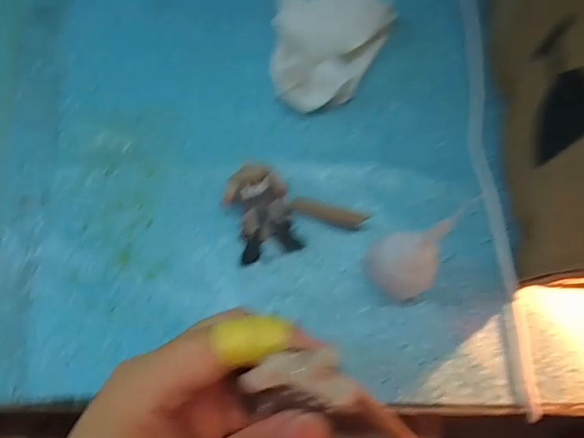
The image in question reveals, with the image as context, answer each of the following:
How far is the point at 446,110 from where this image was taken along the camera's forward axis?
0.929 ft

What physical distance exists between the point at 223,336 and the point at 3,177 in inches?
7.95

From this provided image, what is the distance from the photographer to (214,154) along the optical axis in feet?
0.906

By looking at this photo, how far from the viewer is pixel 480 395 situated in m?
0.240

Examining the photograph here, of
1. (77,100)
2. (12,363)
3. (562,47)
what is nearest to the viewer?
(562,47)

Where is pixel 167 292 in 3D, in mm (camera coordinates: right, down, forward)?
(-70, 41, 254)

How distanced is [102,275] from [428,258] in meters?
0.185

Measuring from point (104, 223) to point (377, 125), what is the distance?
0.580ft

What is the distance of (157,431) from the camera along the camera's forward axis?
150 millimetres

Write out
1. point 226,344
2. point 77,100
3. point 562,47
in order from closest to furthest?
point 226,344
point 562,47
point 77,100

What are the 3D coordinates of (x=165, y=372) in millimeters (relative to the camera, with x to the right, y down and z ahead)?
(-44, 53, 155)

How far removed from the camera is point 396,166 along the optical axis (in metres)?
0.274

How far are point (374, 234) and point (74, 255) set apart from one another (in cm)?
17.5

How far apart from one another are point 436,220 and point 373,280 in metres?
0.051

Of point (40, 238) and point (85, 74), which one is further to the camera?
point (85, 74)

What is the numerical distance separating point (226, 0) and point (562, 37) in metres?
0.207

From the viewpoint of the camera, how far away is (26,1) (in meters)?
0.306

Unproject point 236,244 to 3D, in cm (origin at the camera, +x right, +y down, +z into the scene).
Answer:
(-3.2, 1.5, 26.0)

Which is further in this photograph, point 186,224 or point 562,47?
point 186,224

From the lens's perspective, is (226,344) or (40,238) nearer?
(226,344)

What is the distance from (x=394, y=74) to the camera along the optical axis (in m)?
0.291

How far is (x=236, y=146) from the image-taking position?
27.7 centimetres

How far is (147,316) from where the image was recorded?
0.249 metres
